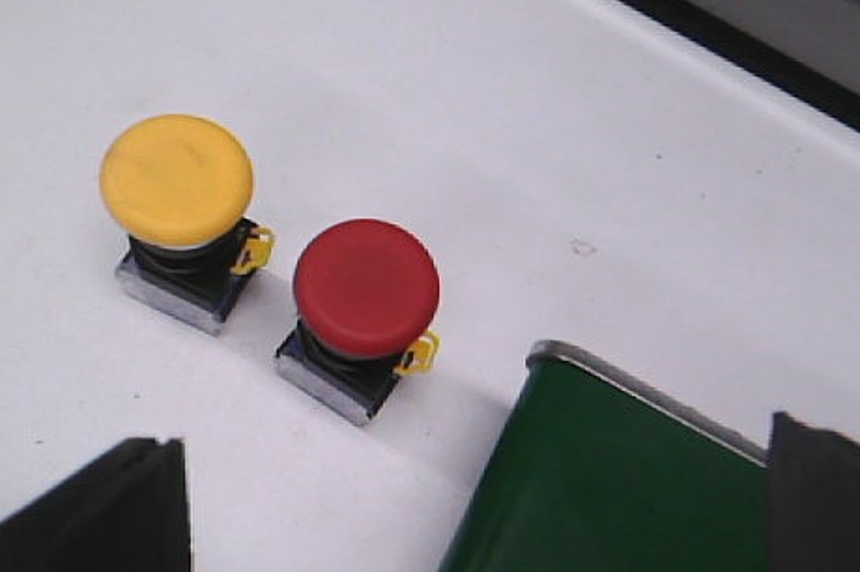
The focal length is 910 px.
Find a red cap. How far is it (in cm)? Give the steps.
Pixel: (365, 281)
Opposite edges: (316, 238), (416, 337)
Size in the image = sqrt((416 - 316)^2 + (337 - 238)^2) = 141 px
Actual size: about 3.8 cm
Distance = focal length * actual size / size in the image = 910 * 3.8 / 141 = 24.5 cm
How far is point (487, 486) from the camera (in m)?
0.237
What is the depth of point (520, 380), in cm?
31.7
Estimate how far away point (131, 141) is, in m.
0.245
